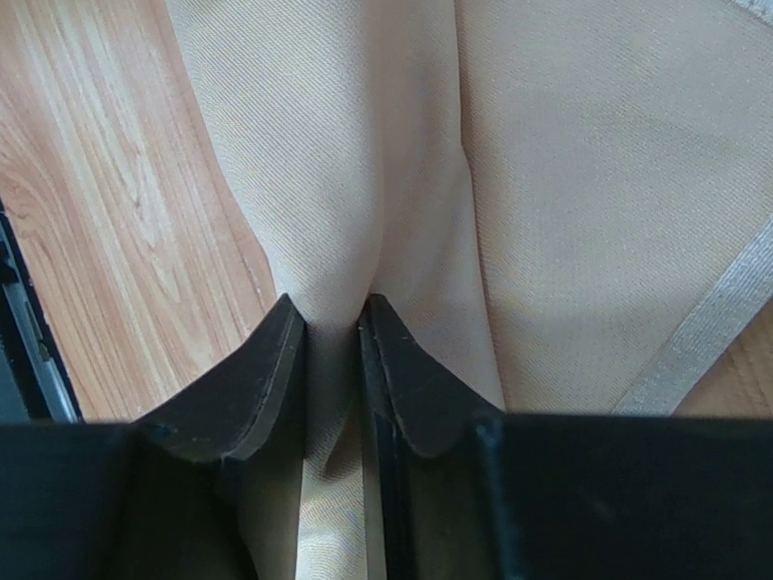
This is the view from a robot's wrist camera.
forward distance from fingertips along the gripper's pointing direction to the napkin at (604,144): 1.6 centimetres.
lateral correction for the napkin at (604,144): Right.
